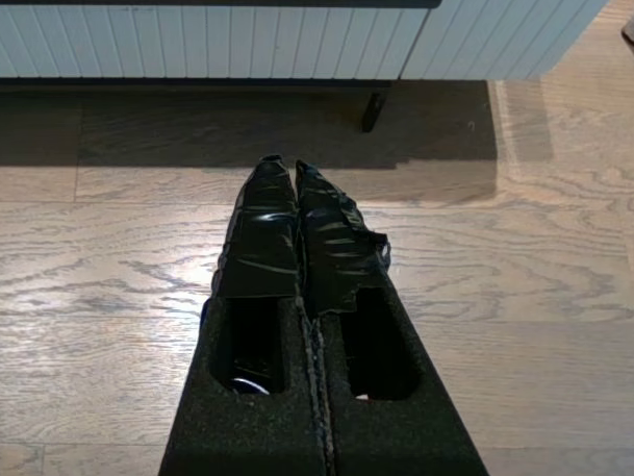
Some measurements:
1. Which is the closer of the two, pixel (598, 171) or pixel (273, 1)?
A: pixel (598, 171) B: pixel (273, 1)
B
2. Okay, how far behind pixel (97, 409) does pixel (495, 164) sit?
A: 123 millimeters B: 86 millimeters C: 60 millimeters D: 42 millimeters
A
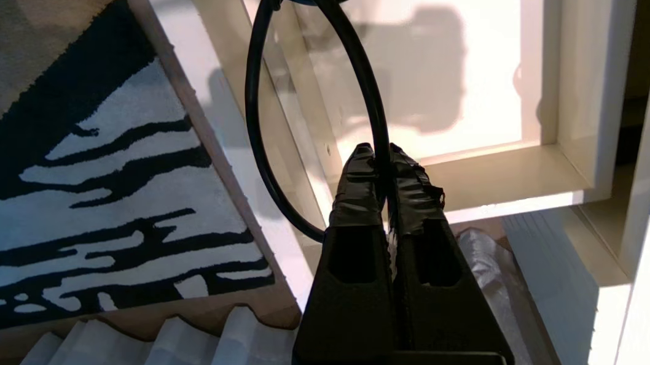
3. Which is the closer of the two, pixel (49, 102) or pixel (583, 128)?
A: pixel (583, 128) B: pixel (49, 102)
A
